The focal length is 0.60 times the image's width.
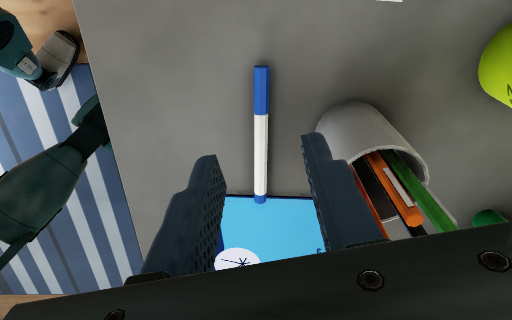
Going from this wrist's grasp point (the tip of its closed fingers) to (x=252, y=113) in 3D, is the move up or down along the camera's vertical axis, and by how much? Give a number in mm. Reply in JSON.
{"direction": "up", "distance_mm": 45}

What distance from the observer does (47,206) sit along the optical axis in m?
0.560

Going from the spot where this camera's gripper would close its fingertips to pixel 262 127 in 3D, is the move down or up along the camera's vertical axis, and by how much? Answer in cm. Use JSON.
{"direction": "up", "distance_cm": 3.1}

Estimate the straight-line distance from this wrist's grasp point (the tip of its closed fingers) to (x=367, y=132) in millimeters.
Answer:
111

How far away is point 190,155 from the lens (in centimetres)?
31.7

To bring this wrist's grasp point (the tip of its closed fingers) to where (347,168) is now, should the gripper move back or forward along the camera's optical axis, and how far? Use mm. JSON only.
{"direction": "back", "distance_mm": 42}

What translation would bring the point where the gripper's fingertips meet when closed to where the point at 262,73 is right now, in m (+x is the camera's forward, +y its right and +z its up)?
(0.110, 0.003, 0.074)

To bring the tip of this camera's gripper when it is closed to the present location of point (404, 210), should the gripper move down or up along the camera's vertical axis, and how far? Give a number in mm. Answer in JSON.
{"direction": "down", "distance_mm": 26}

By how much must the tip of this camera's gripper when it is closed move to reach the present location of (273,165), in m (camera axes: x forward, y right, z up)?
(0.169, 0.015, -0.005)

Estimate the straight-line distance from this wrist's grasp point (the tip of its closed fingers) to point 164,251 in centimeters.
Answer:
7.0

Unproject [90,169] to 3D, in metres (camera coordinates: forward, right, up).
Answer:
(1.235, -0.654, -0.038)

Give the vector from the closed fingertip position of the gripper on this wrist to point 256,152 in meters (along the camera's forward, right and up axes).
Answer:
(0.147, -0.002, 0.008)

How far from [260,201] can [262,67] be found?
136 mm

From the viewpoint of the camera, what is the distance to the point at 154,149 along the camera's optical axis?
31.4 centimetres

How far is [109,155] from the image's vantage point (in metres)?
1.203

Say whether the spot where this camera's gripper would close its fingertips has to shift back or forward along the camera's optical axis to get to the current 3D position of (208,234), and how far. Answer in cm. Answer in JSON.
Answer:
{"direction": "back", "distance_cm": 3.8}

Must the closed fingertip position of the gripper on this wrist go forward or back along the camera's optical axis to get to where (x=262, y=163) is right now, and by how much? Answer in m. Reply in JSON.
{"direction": "forward", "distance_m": 0.151}

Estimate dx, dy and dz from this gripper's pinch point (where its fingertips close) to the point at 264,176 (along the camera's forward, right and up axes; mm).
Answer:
(159, 6, -15)
